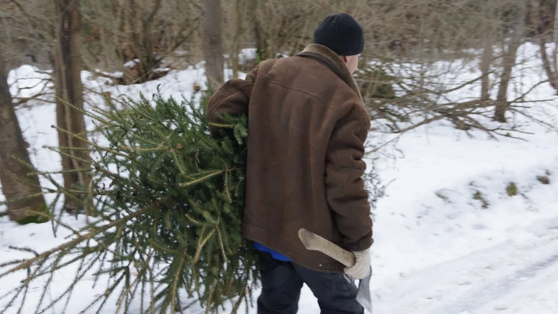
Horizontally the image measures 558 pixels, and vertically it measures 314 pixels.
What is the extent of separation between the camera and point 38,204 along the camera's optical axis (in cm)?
441

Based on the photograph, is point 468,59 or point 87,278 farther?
point 468,59

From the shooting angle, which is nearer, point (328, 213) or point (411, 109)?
point (328, 213)

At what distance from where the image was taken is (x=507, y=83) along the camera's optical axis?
7.60m

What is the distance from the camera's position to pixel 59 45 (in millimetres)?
4336

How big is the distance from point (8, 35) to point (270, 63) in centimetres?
666

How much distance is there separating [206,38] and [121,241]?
4784mm

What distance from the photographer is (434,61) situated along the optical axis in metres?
7.48

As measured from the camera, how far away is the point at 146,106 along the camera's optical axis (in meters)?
2.56

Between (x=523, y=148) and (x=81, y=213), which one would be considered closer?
(x=81, y=213)

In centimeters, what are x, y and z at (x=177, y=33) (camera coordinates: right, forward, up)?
(-189, 903, 231)

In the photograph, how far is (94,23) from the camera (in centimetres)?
796

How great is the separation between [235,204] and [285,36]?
5.91 meters

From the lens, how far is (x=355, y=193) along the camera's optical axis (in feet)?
6.78

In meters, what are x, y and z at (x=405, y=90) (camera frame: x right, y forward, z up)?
(2.11, 8.02, 1.10)

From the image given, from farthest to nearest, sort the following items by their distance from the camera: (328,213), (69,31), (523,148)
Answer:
(523,148) > (69,31) > (328,213)

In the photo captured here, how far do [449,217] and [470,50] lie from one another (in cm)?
429

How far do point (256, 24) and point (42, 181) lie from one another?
4.19 metres

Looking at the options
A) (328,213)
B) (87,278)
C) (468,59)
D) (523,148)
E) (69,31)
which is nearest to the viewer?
(328,213)

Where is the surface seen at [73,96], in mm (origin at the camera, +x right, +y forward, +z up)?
(-1890, 4453, 553)

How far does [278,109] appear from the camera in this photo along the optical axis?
7.10 ft

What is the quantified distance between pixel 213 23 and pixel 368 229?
5122 mm

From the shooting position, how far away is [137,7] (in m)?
8.39
